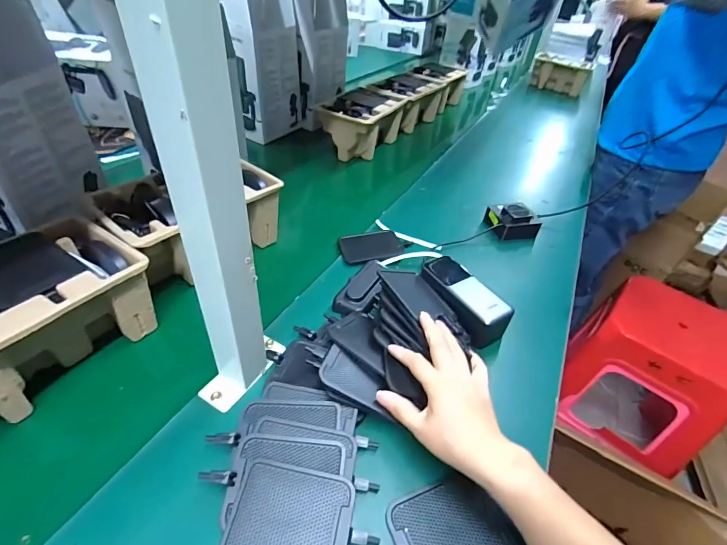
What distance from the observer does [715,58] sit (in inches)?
28.40

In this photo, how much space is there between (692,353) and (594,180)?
46.8 cm

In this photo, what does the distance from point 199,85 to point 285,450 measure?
30.4cm

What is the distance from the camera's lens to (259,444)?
0.346 meters

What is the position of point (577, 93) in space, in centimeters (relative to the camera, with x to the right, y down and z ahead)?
(85.7, -71.8, 148.9)

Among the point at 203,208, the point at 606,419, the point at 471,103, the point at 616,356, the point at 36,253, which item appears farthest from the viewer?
the point at 471,103

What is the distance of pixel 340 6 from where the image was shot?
3.023ft

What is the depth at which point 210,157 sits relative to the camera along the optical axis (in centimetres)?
23.9

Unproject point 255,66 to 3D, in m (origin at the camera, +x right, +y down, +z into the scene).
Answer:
(-0.230, -0.438, 0.789)

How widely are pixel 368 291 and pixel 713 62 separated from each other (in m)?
0.832

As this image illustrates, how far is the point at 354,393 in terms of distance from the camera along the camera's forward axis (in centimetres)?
37.5

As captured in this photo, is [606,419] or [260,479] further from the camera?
[606,419]

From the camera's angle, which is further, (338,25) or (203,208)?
(338,25)

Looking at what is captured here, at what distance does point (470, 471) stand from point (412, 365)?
10.2 cm

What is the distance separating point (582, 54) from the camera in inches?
69.23

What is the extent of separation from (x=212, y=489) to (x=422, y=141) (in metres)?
1.070

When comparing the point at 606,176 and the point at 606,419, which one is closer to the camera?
the point at 606,176

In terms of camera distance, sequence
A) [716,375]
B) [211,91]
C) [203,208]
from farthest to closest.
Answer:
1. [716,375]
2. [203,208]
3. [211,91]

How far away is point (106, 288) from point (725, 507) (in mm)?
1479

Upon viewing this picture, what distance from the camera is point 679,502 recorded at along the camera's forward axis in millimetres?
764

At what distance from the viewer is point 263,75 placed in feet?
2.687

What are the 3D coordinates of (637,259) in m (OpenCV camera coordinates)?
(0.928, -0.046, 1.260)

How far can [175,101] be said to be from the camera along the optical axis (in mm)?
210
